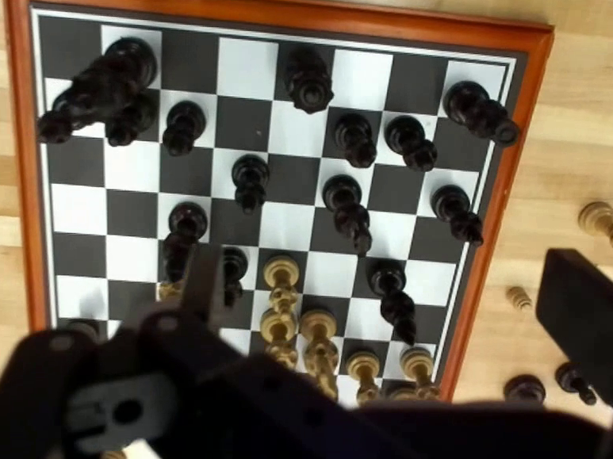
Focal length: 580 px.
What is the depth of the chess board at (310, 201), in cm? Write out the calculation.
Real size ≈ 36.8 cm
Edges: (20, 171), (499, 222)
Apparent size = √((499 - 20)² + (222 - 171)²) = 482 px
Distance from the camera = focal length · real size / apparent size = 580 · 36.8 / 482 = 44.3 cm
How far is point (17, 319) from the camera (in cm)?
50.0
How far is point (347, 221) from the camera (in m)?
0.387
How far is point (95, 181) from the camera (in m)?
0.433
